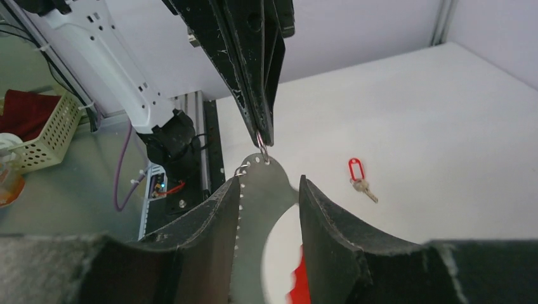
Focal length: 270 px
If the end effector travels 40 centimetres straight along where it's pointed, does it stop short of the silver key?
no
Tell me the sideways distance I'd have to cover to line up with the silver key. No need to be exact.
right by 16 centimetres
